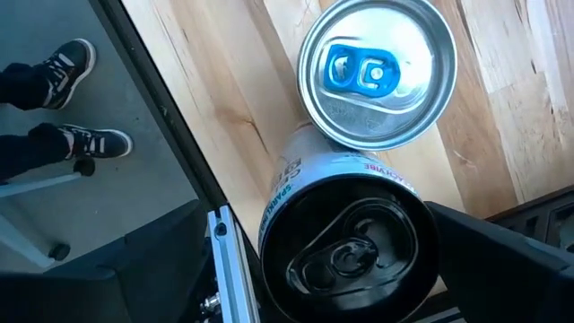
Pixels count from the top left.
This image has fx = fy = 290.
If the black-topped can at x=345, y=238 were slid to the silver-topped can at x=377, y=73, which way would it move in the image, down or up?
Up.
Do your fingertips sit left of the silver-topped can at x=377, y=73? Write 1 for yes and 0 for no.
1
